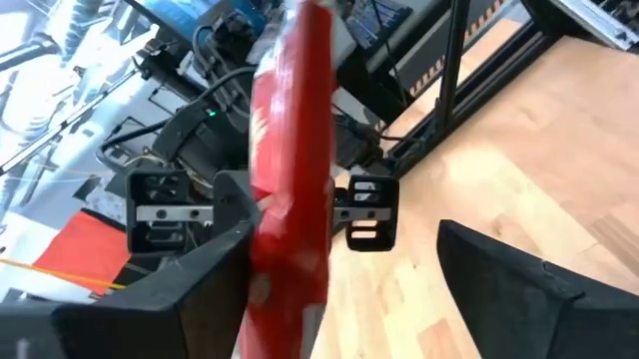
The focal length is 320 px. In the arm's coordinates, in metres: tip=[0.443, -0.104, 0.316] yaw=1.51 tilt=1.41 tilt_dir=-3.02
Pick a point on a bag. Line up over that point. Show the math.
Bag: at (290, 189)
Going straight down, the gripper lands at: (351, 238)
Error right in the picture ≈ 0.004 m
Error up in the picture ≈ -0.005 m (measured in the arm's xy plane; from this camera angle, the point appears above the landing spot)
Picture right, in the arm's axes = (cos(yaw), sin(yaw)) = (cos(1.51), sin(1.51)) = (0.061, 0.998)
Picture up, in the arm's axes = (-sin(yaw), cos(yaw)) = (-0.998, 0.061)
Move = error right · picture right + error up · picture up = 0.004 · (0.061, 0.998) + (-0.005) · (-0.998, 0.061) = (0.005, 0.004) m
New position = tip + move = (0.443, -0.104) + (0.005, 0.004) = (0.448, -0.100) m
Length of the move = √(0.005² + 0.004²) = 0.006 m
Already lined up (within 0.02 m)? 0.006 < 0.02, so yes
